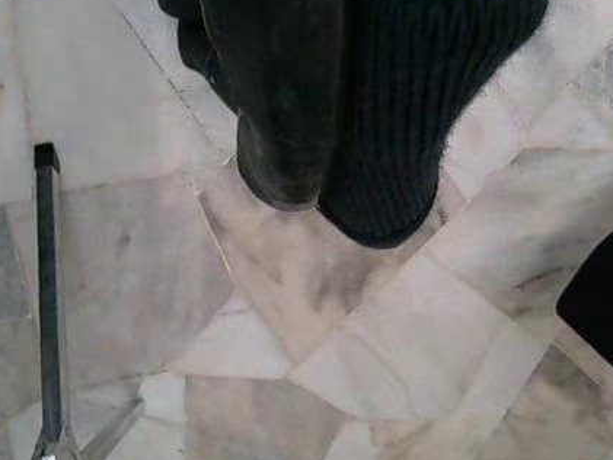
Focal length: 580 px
From where this photo was taken, how far away is the surface at (194, 73)? A rough figure will do. Tell me briefly. 0.69 metres, roughly.
i need the depth for the surface at (527, 296)
A rough figure will do. Tell me briefly. Maybe 0.93 metres.
What depth would a depth sensor at the camera report for the surface at (540, 86)? A rough figure will do. Answer in a sentence. I'd estimate 0.76 metres.
